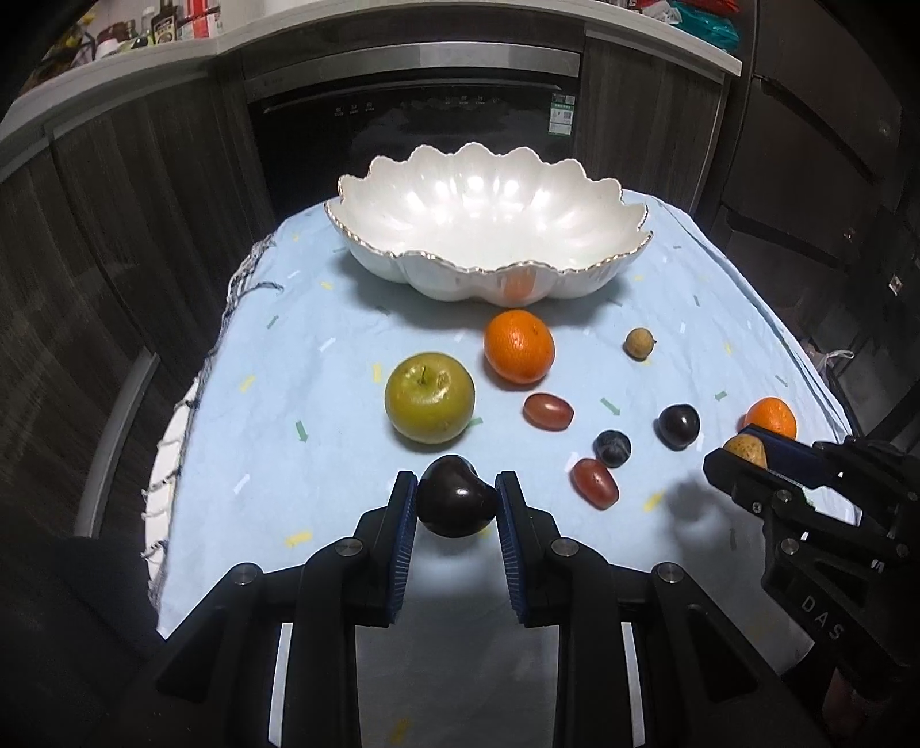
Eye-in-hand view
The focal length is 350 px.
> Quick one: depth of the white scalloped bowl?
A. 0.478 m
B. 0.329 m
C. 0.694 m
B
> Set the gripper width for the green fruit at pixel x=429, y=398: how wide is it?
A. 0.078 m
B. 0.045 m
B
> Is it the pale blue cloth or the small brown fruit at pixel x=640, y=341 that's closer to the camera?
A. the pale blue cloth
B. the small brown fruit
A
